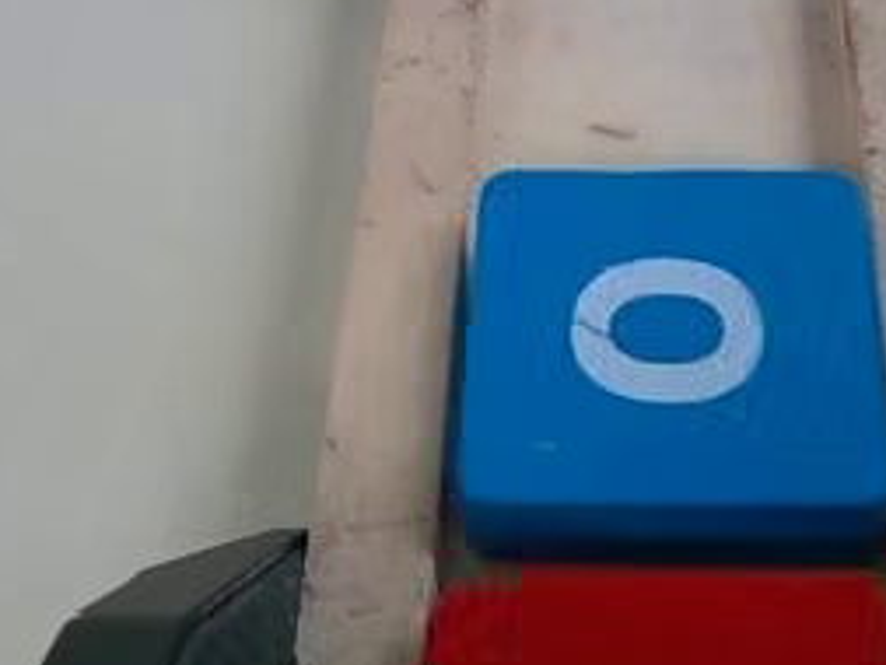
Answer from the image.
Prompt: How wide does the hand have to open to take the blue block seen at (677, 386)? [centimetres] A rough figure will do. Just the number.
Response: 3

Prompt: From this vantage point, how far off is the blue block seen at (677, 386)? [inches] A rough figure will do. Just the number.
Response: 4

